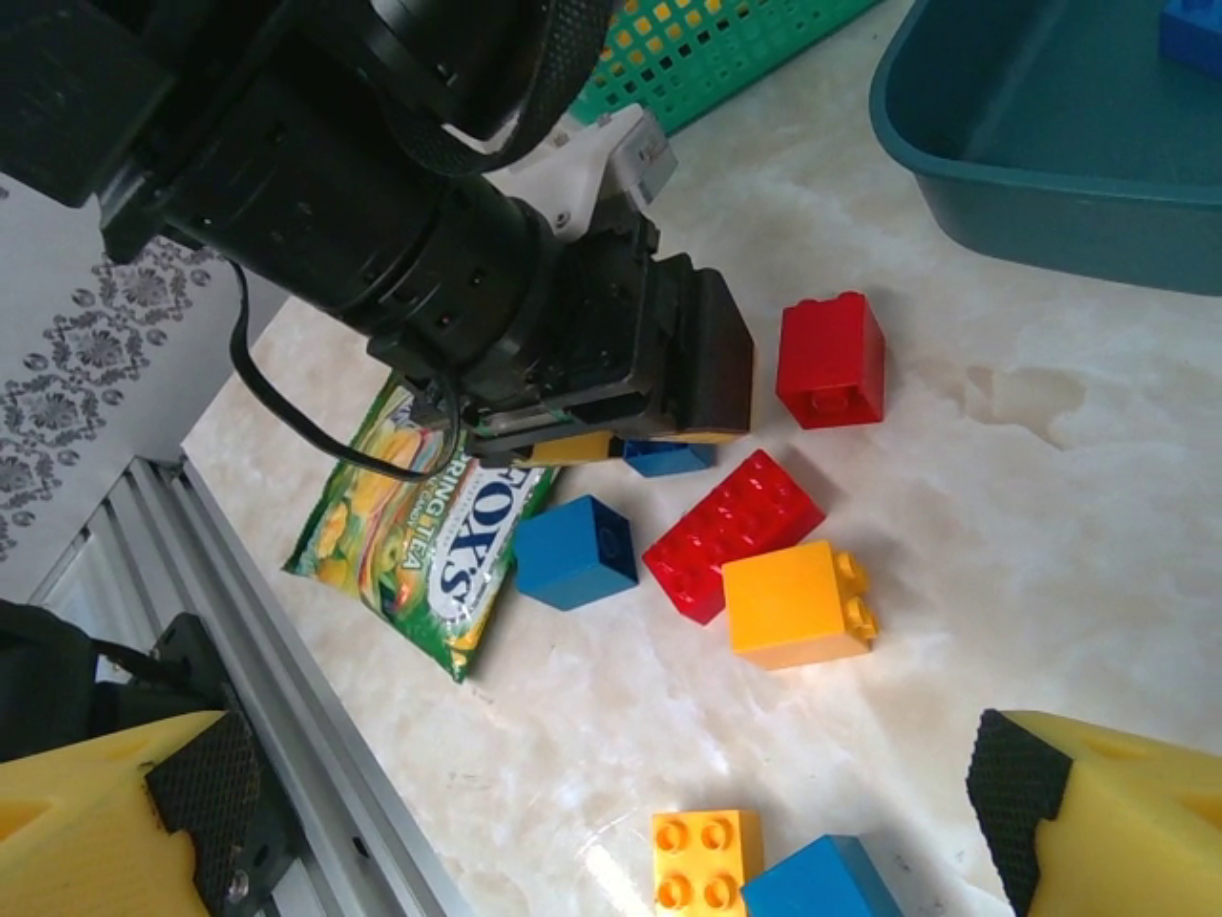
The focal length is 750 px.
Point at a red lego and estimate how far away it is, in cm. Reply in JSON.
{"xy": [757, 514], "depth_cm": 27.7}
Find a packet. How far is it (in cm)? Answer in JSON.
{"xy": [422, 553], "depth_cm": 35.2}
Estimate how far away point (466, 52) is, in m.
0.15
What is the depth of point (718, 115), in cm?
40.6
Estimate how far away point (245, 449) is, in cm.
53.0
